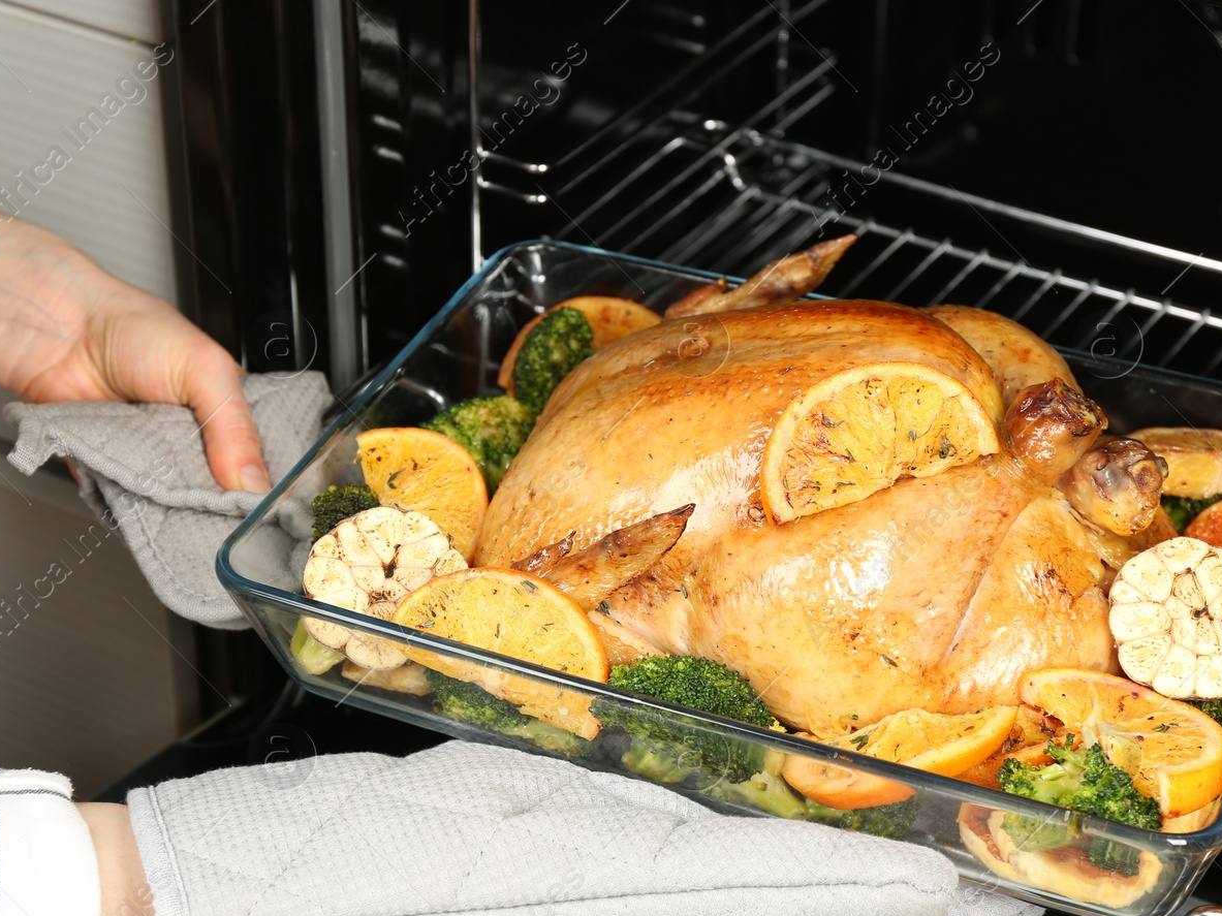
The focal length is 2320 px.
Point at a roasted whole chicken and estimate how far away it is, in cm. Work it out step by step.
Location: (819, 539)
Opposite edges: (512, 465), (1166, 534)
Span in pixels = sqrt((1166 - 512)**2 + (534 - 465)**2) = 658 px
Actual span ~ 21.4 cm
Distance from the camera = focal length * actual span / span in pixels = 2320 * 21.4 / 658 = 75.5 cm
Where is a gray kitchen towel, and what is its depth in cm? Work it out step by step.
Location: (180, 484)
Opposite edges: (18, 438), (309, 520)
Span in pixels = sqrt((309 - 18)**2 + (520 - 438)**2) = 302 px
Actual span ~ 10.9 cm
Distance from the camera = focal length * actual span / span in pixels = 2320 * 10.9 / 302 = 83.7 cm
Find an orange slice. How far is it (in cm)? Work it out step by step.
Location: (869, 437)
Opposite edges: (758, 474), (978, 402)
Span in pixels = sqrt((978 - 758)**2 + (474 - 402)**2) = 231 px
Actual span ~ 7.4 cm
Distance from the camera = focal length * actual span / span in pixels = 2320 * 7.4 / 231 = 74.3 cm
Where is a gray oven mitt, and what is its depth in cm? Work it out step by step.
Location: (512, 887)
Opposite edges: (149, 875), (1034, 908)
Span in pixels = sqrt((1034 - 149)**2 + (908 - 875)**2) = 886 px
Actual span ~ 27.0 cm
Distance from the camera = focal length * actual span / span in pixels = 2320 * 27.0 / 886 = 70.7 cm
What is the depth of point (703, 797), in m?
0.738
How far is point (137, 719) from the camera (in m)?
1.115
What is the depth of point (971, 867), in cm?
70.1
